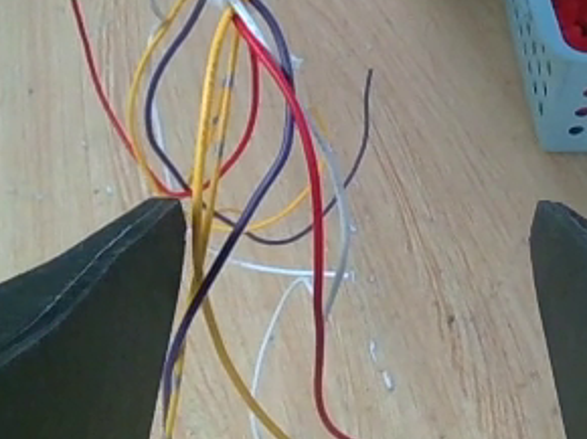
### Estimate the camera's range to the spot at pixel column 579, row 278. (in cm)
About 11.9 cm.

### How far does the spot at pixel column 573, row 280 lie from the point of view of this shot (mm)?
It's 123 mm away.

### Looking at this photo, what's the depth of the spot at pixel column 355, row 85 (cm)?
Around 45.3 cm.

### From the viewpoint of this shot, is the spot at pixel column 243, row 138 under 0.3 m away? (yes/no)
No

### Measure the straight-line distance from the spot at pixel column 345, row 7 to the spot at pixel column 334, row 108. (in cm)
8.5 cm

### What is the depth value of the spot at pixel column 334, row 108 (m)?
0.444 m.

